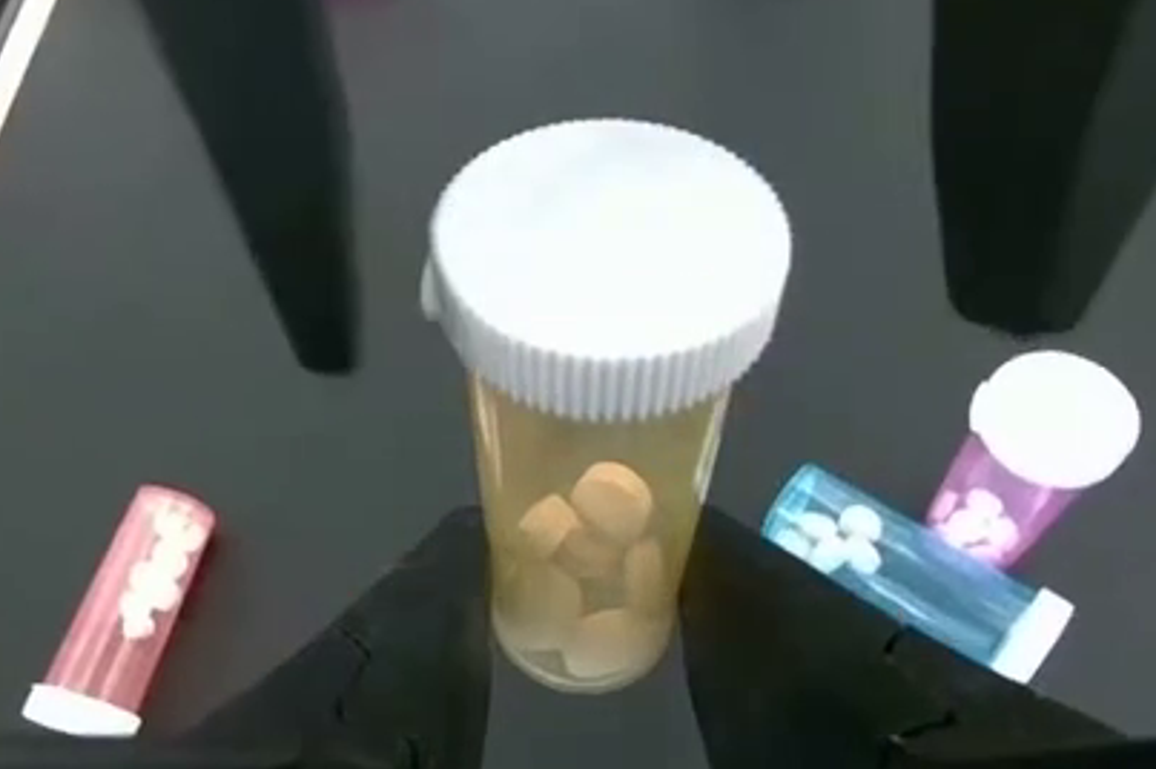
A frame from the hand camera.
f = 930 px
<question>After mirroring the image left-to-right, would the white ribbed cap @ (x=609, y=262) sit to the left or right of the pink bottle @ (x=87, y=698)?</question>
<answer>left</answer>
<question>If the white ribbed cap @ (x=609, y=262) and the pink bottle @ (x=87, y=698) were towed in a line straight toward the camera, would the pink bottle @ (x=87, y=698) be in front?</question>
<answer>no</answer>
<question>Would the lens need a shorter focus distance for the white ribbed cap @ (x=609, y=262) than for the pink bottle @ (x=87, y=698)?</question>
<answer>yes</answer>
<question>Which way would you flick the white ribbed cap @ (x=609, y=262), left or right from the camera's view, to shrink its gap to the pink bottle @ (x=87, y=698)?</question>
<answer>left</answer>
